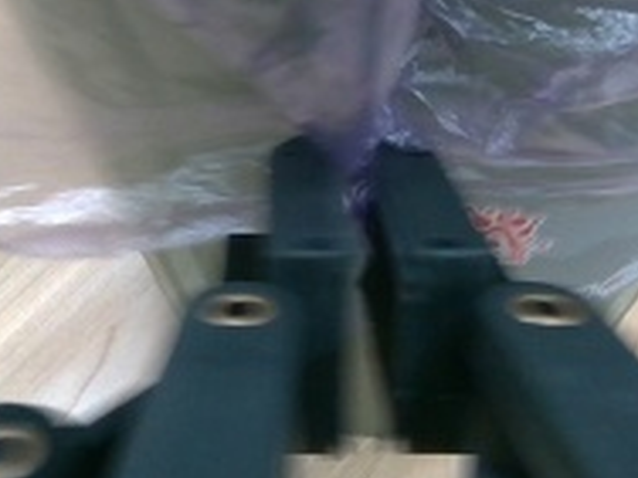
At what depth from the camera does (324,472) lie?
0.699 feet

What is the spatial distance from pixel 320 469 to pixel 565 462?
16.3 cm

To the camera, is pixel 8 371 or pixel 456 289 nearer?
pixel 456 289

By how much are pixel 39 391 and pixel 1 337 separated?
27 mm

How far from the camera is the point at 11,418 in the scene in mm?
64

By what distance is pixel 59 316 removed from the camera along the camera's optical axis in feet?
0.81

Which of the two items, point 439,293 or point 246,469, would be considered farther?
point 439,293

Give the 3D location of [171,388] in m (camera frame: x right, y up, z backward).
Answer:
(-0.013, -0.013, -0.065)

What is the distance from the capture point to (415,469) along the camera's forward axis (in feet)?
0.70

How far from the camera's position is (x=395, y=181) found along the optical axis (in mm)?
99

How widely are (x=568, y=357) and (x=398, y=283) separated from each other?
2.1 cm

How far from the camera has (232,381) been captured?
0.214 ft

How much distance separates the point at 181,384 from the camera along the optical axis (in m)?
0.07

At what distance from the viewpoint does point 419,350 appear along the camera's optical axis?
0.08 metres

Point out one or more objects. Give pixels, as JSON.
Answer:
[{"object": "bin", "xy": [629, 232]}, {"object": "translucent purple bag", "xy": [83, 1]}]

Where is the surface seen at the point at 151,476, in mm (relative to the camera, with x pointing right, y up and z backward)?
(-13, -18, -56)

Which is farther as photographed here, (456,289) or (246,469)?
(456,289)
